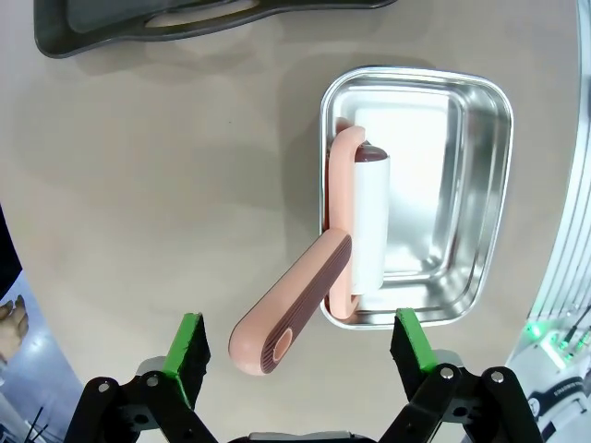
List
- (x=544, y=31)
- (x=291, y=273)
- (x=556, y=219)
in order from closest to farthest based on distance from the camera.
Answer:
(x=291, y=273)
(x=544, y=31)
(x=556, y=219)

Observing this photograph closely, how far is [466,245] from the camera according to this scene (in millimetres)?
249

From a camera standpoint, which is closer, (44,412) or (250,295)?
(250,295)

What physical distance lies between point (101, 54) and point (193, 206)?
0.15m

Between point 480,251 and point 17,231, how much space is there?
1.510ft

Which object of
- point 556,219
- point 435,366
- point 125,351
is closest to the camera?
point 435,366

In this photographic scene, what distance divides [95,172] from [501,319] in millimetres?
436

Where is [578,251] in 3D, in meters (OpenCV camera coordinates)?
(0.497, 0.044, 0.435)

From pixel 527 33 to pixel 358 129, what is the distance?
0.18 m

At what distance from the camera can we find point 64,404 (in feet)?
6.00

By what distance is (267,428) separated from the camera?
1.317 ft

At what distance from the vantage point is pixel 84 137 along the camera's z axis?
24.6 cm

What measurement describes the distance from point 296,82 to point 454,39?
12.6 cm

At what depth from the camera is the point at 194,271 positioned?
29.6 cm

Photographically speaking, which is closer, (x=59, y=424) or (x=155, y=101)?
(x=155, y=101)

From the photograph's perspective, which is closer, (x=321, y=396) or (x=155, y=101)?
(x=155, y=101)

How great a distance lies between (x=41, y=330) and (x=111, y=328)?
177.7 cm

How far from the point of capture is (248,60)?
8.71 inches

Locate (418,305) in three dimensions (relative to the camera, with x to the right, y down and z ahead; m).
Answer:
(0.103, 0.065, 0.261)

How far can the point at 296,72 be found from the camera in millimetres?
224

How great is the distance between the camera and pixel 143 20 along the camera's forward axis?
0.19 meters

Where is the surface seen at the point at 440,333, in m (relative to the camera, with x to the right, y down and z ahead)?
(0.154, 0.114, 0.321)

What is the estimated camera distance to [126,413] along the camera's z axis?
8.2cm
